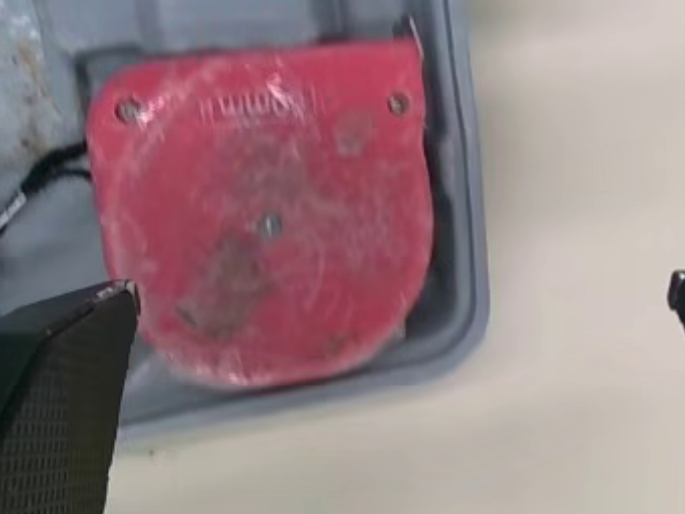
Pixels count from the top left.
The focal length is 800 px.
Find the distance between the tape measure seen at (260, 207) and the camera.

About 0.143 metres.

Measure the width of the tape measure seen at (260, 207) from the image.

About 0.059 metres.

